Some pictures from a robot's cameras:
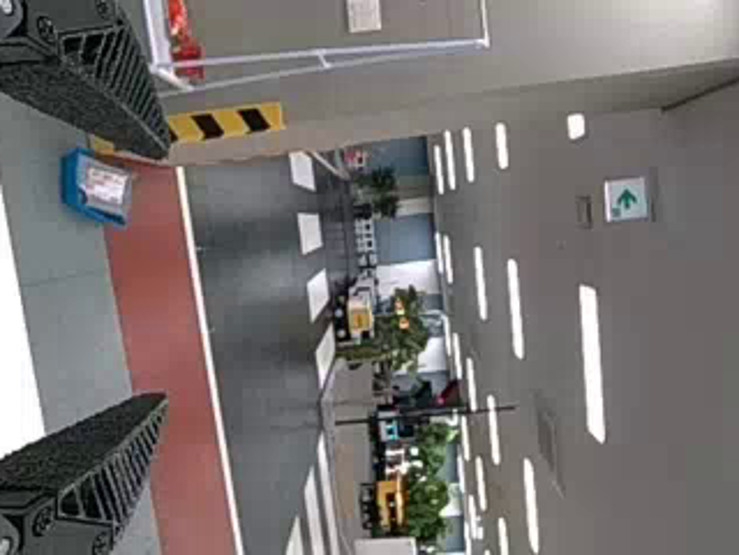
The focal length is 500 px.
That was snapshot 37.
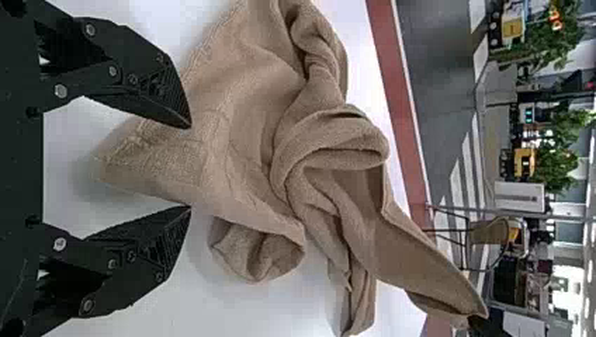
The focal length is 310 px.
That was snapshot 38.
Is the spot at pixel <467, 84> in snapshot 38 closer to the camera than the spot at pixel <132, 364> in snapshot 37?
No
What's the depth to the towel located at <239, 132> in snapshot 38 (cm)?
~26 cm
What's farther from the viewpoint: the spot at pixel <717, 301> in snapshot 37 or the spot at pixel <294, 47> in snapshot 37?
The spot at pixel <717, 301> in snapshot 37
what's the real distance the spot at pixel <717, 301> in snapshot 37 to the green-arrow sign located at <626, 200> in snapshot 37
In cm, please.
~74 cm
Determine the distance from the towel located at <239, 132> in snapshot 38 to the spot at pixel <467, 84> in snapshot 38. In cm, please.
~591 cm
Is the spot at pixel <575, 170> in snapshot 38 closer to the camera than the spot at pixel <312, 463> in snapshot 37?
No
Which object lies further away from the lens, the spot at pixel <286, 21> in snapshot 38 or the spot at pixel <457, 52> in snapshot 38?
The spot at pixel <457, 52> in snapshot 38
